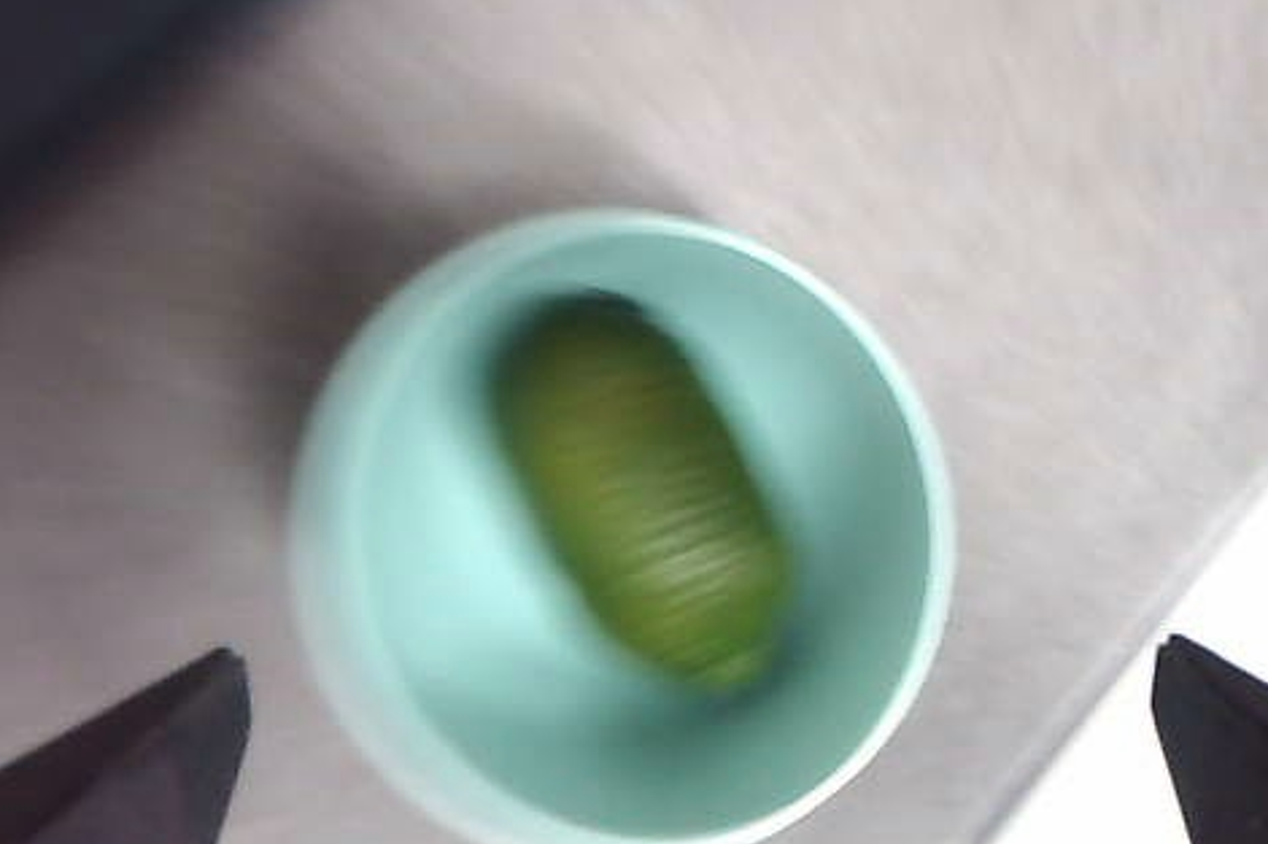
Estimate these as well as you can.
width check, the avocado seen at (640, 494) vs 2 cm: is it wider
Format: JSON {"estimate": true}
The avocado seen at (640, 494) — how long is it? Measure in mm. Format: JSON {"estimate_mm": 86}
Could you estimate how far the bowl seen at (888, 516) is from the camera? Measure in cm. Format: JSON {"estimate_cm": 25.6}
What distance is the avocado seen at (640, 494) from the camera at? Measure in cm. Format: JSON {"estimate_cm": 23.9}
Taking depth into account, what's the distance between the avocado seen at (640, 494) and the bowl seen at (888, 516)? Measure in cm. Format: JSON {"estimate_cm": 5.4}
